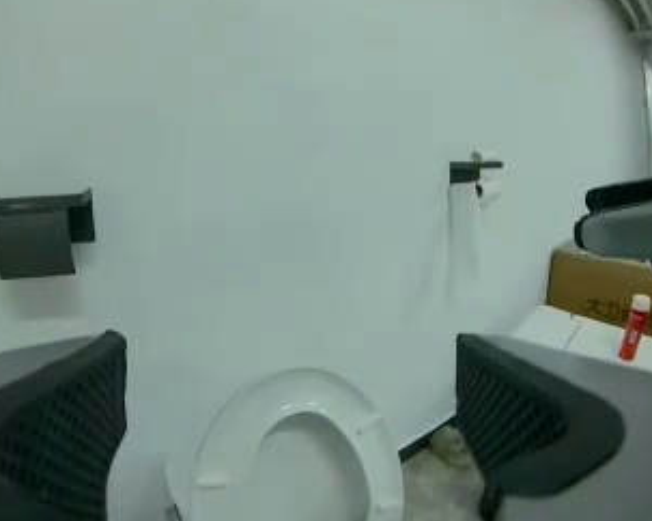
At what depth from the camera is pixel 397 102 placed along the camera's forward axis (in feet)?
2.584

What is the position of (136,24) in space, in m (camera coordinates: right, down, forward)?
(-0.351, -0.426, 0.432)

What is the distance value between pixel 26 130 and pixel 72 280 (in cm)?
28.8

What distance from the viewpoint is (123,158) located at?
19.54 inches

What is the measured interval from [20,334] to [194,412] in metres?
0.405

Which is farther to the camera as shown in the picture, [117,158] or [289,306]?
[289,306]

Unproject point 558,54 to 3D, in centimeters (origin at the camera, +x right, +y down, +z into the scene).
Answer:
(126.1, -99.8, 128.9)

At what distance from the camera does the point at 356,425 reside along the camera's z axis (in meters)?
0.515

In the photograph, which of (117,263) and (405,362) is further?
(405,362)

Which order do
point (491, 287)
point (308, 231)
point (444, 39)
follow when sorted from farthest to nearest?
point (491, 287), point (444, 39), point (308, 231)

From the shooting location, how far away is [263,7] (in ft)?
1.780

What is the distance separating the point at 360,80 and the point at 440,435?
130.2 cm

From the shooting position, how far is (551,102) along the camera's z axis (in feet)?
4.229

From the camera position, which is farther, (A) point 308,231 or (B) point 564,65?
(B) point 564,65

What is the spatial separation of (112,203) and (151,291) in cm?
18.8

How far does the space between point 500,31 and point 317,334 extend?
4.199 ft

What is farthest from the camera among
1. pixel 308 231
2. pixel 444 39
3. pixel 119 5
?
pixel 444 39

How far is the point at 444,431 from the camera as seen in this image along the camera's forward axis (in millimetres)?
1244

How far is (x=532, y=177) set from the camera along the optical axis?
126.6cm

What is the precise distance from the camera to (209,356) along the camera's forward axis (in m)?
0.688

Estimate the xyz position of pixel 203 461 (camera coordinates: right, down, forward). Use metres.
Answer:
(-0.163, 0.292, 0.419)

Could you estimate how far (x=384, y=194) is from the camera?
2.728 feet

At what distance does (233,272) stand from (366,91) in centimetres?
54.2
